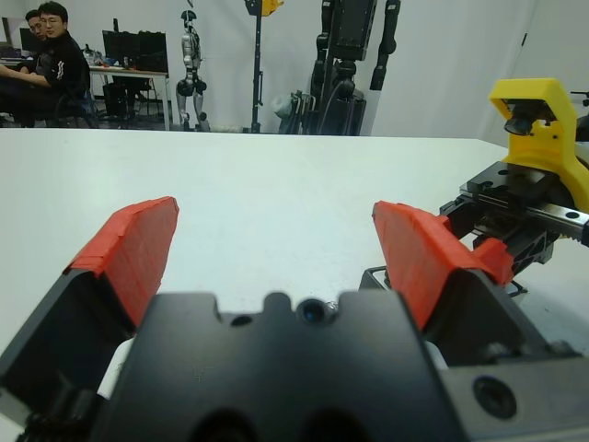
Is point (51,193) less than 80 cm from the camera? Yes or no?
Yes
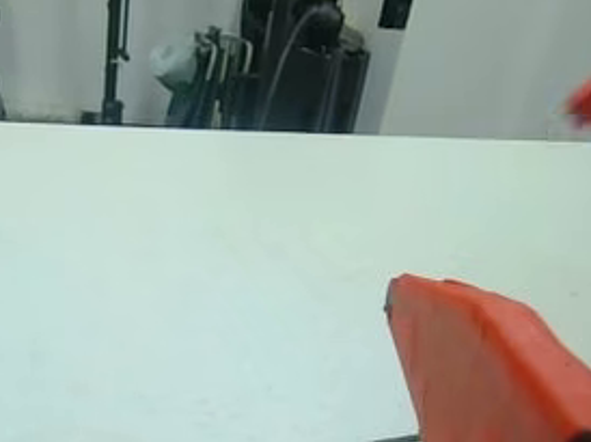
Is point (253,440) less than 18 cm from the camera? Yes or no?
No
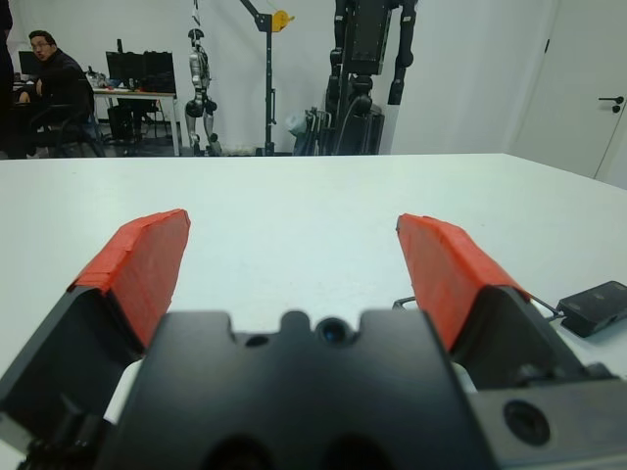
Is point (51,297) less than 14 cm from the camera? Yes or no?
No
